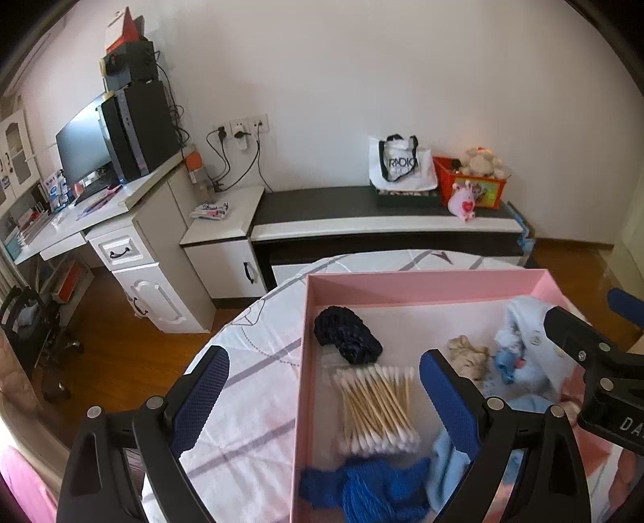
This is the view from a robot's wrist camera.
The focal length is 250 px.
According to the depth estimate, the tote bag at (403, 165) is 103.8 centimeters from the camera.
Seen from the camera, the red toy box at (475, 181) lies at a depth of 100.0 centimeters.
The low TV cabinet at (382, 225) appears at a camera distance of 103.3 centimeters.
